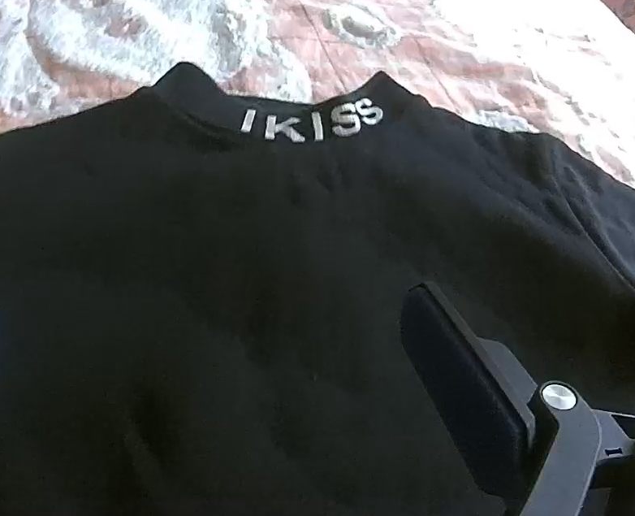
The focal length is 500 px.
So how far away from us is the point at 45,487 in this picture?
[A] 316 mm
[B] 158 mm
B
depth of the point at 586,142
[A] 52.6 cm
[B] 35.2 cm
B
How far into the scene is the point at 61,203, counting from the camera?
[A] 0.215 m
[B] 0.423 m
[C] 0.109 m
A
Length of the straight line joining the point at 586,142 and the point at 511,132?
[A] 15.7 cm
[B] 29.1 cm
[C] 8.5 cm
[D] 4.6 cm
C
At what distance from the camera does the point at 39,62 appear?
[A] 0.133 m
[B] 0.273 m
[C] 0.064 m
B
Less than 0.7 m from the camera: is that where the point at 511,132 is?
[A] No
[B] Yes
B
